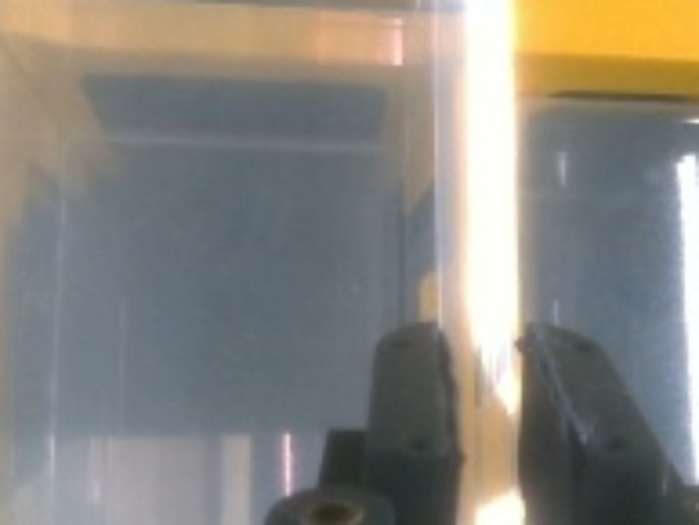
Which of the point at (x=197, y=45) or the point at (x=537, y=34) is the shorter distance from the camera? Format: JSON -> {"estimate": "point at (x=197, y=45)"}
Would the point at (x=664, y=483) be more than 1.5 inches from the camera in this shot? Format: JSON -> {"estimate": true}
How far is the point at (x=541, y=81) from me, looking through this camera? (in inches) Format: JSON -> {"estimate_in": 6.2}
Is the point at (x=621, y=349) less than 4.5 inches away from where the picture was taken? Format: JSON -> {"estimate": false}
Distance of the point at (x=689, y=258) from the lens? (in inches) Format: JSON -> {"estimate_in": 6.3}
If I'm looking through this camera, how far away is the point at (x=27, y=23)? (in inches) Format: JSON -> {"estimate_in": 4.3}
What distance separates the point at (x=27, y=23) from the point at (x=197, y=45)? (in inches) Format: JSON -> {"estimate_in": 0.9}
